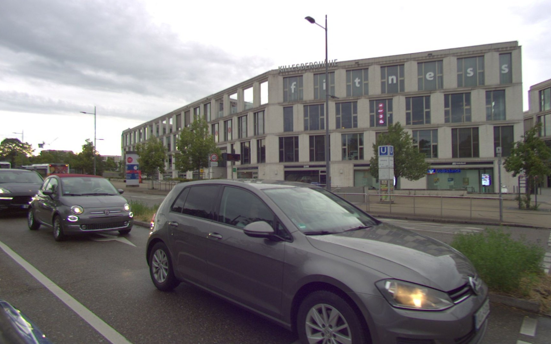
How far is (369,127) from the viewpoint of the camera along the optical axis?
3957cm

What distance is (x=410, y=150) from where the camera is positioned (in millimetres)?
27959

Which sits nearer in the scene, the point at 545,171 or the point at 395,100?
the point at 545,171

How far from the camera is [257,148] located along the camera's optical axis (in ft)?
152

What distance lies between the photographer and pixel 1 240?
717 cm

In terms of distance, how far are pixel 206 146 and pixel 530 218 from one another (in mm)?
22690

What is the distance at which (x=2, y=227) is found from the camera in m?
9.16

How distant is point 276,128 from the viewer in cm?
4314

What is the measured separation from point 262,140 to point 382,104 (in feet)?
53.9

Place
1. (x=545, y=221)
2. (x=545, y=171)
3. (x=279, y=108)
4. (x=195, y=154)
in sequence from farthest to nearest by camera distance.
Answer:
(x=279, y=108)
(x=195, y=154)
(x=545, y=171)
(x=545, y=221)

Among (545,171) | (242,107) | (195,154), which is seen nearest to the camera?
(545,171)

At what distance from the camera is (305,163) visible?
137ft

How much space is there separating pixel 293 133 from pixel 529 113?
134ft

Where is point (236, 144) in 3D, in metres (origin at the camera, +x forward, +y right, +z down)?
(49.70, -6.04, -4.08)

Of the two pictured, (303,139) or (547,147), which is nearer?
(547,147)

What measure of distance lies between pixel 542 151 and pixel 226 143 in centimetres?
4162

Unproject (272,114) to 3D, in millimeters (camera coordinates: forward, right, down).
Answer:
(43325, -362, -7624)

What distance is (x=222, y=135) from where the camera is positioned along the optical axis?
53.1m

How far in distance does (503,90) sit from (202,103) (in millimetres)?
45273

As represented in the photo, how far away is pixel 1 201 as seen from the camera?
10905 mm

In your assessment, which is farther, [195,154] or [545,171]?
[195,154]

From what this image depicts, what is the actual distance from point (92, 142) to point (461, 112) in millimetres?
54473

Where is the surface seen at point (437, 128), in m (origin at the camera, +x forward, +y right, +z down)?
(36.88, 18.86, -4.97)
